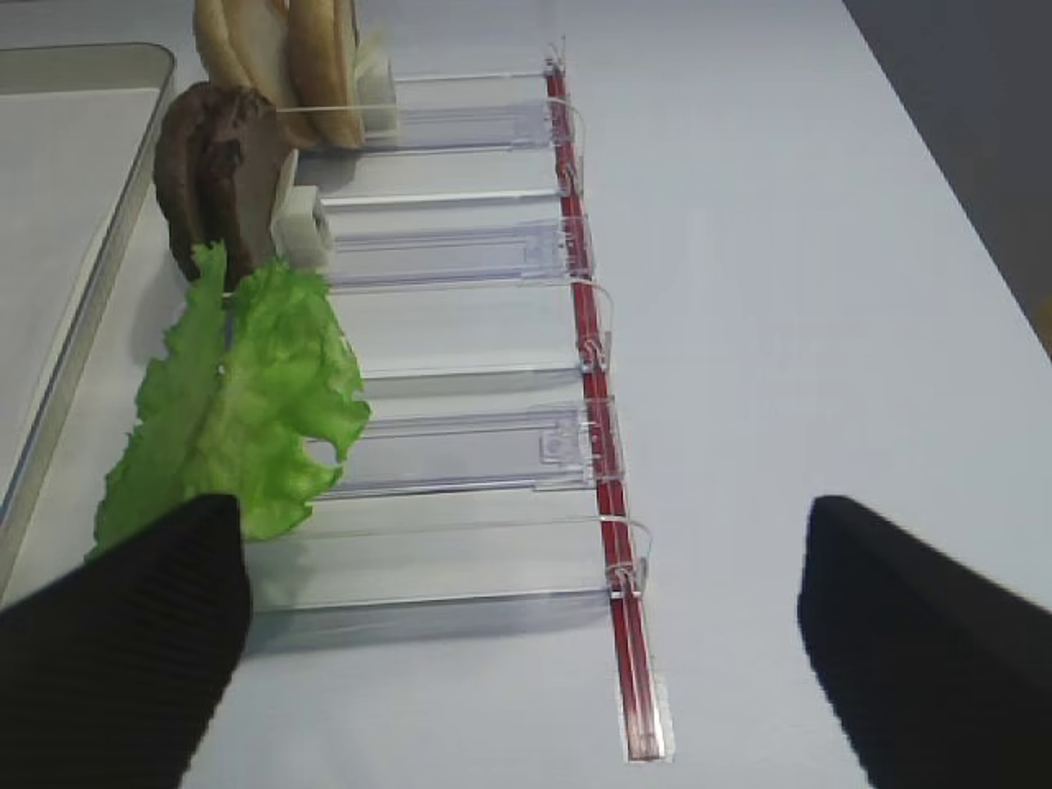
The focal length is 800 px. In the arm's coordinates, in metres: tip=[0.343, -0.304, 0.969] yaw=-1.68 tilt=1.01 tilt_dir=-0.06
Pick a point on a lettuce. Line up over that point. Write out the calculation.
Lettuce: pixel (227, 415)
Spot straight below the gripper: (560, 757)
Gap right in the image ≈ -0.108 m
Gap up in the image ≈ 0.095 m
Image right, in the arm's axes = (cos(yaw), sin(yaw)) = (cos(-1.68), sin(-1.68)) = (-0.109, -0.994)
Image up, in the arm's axes = (-sin(yaw), cos(yaw)) = (0.994, -0.109)
Move = gap right * image right + gap up * image up = -0.108 * (-0.109, -0.994) + 0.095 * (0.994, -0.109) = (0.106, 0.097) m
Goal = tip + move = (0.343, -0.304) + (0.106, 0.097) = (0.449, -0.207) m
Length of the move = sqrt(0.106^2 + 0.097^2) = 0.144 m
Already lined up (within 0.02 m)? 0.144 >= 0.02, so no
